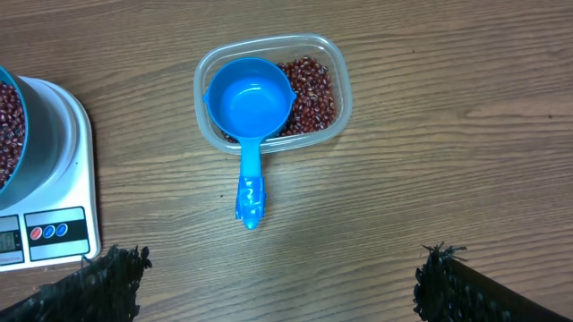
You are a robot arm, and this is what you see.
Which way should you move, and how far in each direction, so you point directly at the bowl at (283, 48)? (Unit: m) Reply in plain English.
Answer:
0.003 metres to the left and 0.050 metres up in the end effector's frame.
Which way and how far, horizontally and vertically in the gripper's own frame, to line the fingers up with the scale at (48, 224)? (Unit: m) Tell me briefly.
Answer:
Shift 0.271 metres to the left and 0.133 metres down.
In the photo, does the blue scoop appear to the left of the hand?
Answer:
Yes.
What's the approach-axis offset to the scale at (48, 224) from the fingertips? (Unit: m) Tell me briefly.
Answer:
Roughly 0.195 metres.
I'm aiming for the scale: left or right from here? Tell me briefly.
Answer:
Easy: left.
